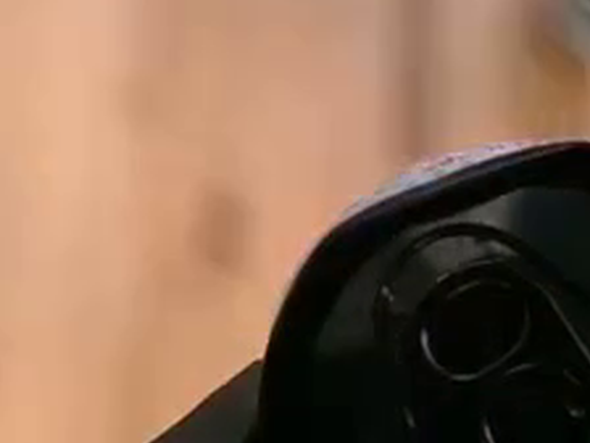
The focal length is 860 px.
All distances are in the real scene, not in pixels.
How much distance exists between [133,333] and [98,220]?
46 millimetres

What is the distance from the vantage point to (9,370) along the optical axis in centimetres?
33.4

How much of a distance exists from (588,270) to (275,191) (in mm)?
266

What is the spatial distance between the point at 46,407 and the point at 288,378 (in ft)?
0.859

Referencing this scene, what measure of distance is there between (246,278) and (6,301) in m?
0.088

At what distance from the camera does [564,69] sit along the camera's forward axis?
1.161 ft

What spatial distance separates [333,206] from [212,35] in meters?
0.088

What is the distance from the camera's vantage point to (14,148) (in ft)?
1.171

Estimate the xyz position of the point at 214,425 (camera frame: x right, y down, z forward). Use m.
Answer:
(-0.007, 0.020, 0.086)

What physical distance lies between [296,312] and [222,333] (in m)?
0.248

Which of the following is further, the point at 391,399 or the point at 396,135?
the point at 396,135

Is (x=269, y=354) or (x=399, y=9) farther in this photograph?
(x=399, y=9)

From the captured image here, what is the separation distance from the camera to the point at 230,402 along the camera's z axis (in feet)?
0.303

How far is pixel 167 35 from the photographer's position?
367 mm

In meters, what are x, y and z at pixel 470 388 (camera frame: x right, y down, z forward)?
(0.018, 0.017, 0.086)

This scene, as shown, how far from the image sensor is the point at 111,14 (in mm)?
370

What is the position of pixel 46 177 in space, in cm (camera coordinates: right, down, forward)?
(-9.3, -1.6, 35.3)

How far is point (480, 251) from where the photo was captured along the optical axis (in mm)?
86

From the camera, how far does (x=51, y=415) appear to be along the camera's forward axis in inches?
12.95

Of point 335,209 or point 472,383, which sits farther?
point 335,209

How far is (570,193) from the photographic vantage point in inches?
3.35
